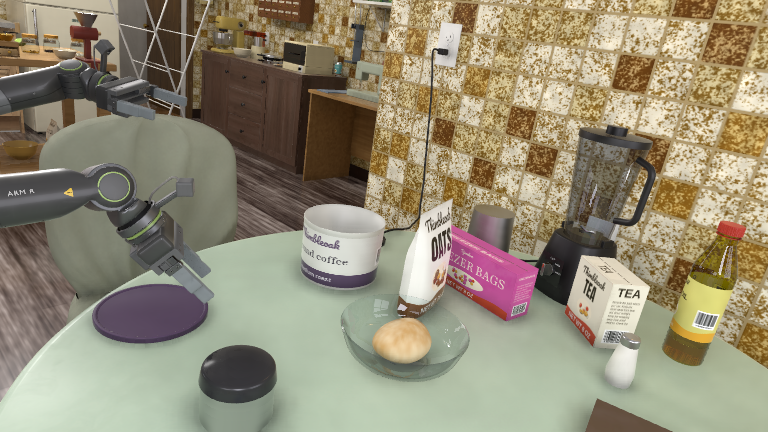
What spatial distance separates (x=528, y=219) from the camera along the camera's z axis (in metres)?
1.39

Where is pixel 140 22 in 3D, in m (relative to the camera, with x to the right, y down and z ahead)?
(-3.313, -2.633, 6.891)

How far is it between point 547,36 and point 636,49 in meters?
0.22

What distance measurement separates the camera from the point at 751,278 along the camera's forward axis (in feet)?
3.47

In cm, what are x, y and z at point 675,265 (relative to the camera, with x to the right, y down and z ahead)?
(66.4, 11.3, 115.4)

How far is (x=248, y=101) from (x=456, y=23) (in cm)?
362.0

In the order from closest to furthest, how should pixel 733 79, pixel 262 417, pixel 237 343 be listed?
1. pixel 262 417
2. pixel 237 343
3. pixel 733 79

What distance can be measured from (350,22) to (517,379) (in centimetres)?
408.4

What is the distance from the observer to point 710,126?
1.07 m

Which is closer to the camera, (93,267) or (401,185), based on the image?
(93,267)

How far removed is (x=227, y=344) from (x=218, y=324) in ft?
0.19

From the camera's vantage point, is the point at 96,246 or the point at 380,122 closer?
the point at 96,246

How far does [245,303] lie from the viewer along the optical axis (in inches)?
35.07

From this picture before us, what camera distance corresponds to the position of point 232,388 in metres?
0.58

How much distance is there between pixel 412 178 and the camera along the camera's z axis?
165.9 cm

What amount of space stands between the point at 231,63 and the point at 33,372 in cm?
460.0

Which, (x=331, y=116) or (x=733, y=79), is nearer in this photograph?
(x=733, y=79)

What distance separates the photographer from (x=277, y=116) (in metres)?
4.46

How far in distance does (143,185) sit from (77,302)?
0.33 metres

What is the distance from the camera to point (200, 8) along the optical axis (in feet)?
18.78

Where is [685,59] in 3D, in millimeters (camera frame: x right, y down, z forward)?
(644, -334, 1082)

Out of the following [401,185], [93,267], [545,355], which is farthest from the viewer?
[401,185]

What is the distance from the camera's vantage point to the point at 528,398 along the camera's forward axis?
0.75 meters
